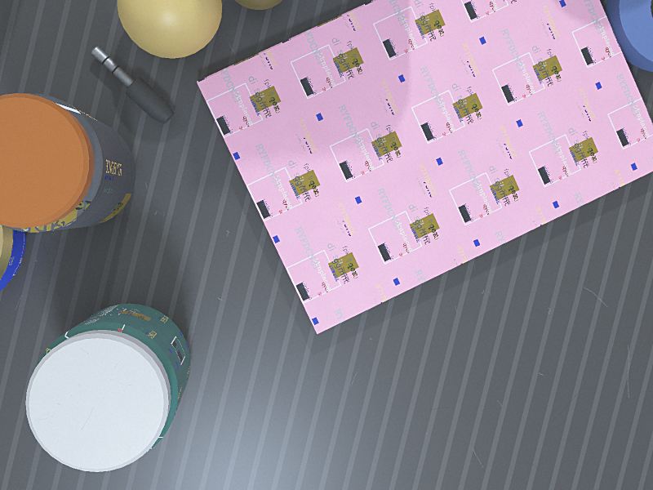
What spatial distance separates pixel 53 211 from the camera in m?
0.350

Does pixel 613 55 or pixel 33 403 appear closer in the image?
pixel 33 403

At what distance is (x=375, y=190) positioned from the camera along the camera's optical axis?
0.479 meters

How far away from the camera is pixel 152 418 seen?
0.384m

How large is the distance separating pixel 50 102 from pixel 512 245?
11.18 inches

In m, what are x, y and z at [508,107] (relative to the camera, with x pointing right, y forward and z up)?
(0.108, 0.483, 0.082)

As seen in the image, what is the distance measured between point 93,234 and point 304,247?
12.5 centimetres

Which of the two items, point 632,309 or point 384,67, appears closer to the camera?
point 384,67

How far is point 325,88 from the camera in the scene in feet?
1.553

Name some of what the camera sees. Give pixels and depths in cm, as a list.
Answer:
- jar (108, 388): 38.1 cm
- plug (137, 89): 46.3 cm

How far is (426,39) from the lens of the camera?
477 millimetres

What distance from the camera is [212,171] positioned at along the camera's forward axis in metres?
0.482

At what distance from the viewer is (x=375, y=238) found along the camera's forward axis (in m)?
0.480

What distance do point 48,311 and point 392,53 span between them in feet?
0.827

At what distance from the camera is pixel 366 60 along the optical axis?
47.5cm

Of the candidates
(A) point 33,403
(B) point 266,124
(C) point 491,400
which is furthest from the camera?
(C) point 491,400

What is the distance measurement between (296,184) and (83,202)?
142 mm

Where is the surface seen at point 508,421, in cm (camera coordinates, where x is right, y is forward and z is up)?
(11.3, 50.5, -11.0)
